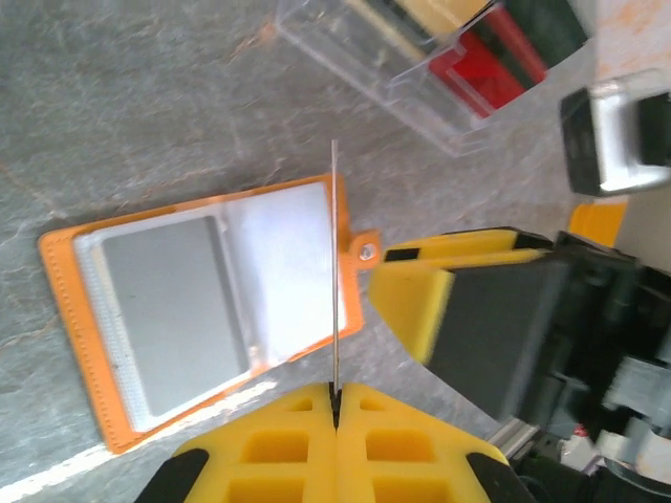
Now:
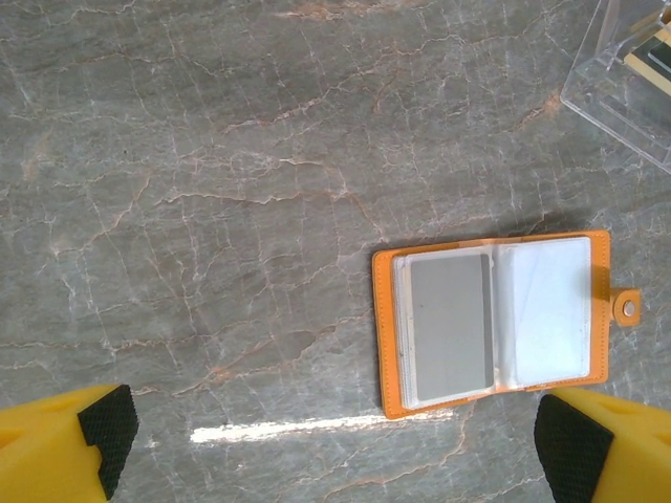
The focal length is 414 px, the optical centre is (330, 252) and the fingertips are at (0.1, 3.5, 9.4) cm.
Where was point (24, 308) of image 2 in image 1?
out of view
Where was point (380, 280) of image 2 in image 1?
[58, 272]
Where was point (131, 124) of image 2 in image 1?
out of view
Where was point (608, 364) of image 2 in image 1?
[363, 310]
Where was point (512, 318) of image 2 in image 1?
[258, 286]
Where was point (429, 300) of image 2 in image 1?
[142, 287]
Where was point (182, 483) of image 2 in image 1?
out of view
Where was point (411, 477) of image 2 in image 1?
out of view
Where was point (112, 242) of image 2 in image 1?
out of view
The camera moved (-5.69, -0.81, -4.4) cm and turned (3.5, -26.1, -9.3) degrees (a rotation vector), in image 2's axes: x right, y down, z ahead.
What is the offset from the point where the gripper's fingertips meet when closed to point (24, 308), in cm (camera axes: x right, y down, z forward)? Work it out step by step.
In image 1: out of view, so can't triangulate
Depth by eye: about 20.5 cm
Right of the camera: about -15.4 cm
Down from the camera: about 2.8 cm
Offset = (right, down, depth) - fingertips = (-15.4, 2.8, 20.5) - (0.1, 3.5, 9.4) = (-15.5, -0.7, 11.1) cm
Between the fingers? no
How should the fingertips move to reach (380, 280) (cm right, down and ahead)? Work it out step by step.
In image 1: (58, 272)
Lens distortion: small
Without the rotation = (58, 272) rotated by (-3.5, 26.1, 9.3) degrees = (275, 269)
Disparity in x = 275 - 380 = -105 px
Pixels from centre = 275 - 330 = -55 px
Depth = (focal length * move right - pixels from centre * move ahead) / disparity = (414 * (-5.69) - (-55) * (-4.4)) / (-105) = (-2355.66 - 242) / (-105) = -2597.66 / (-105) = 24.7 cm
Right of the camera = (x - centre x) * depth / focal length = (380 - 330) * 24.7 / 414 = 3.0 cm
Down from the camera = (y - centre y) * depth / focal length = (280 - 252) * 24.7 / 414 = 1.7 cm
Offset = (right, down, depth) - fingertips = (3.0, 1.7, 24.7) - (0.1, 3.5, 9.4) = (2.9, -1.8, 15.3) cm
Between the fingers? no
